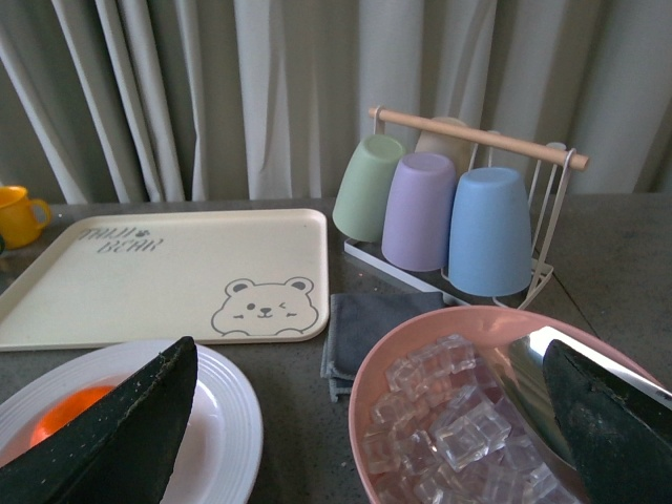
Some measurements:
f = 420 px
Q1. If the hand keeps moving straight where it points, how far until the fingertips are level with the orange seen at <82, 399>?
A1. 13.9 cm

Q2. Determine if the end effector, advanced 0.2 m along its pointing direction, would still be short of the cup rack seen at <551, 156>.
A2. yes

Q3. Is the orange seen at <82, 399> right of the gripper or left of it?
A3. left

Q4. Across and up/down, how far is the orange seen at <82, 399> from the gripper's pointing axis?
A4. left 19.9 cm; down 17.8 cm

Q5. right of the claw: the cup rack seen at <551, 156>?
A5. yes

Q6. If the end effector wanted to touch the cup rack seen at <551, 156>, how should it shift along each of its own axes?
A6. right 18.8 cm; down 4.2 cm; forward 30.1 cm

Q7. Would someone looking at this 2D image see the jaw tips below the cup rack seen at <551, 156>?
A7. yes

